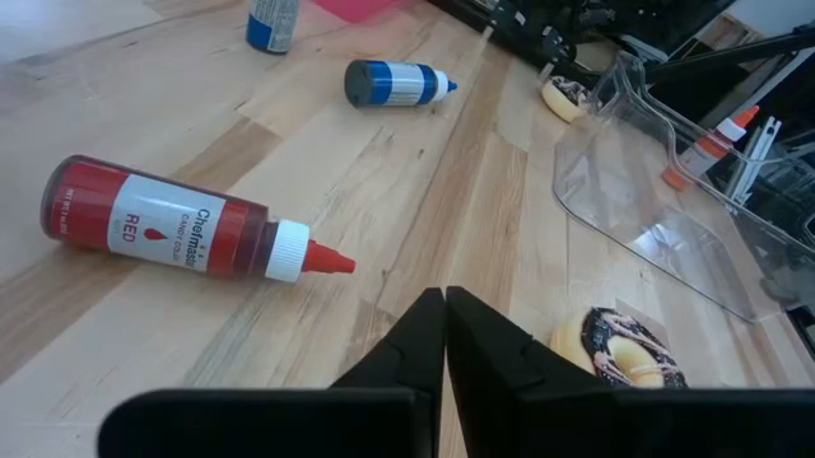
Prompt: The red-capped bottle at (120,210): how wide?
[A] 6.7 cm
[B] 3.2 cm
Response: [B] 3.2 cm

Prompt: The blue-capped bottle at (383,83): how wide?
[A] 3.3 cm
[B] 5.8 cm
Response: [A] 3.3 cm

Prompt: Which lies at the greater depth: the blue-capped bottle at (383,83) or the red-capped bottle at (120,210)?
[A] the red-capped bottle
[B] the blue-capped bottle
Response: [B] the blue-capped bottle

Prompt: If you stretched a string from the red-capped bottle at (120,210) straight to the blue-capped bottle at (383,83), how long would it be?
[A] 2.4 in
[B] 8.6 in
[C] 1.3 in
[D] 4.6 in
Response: [B] 8.6 in

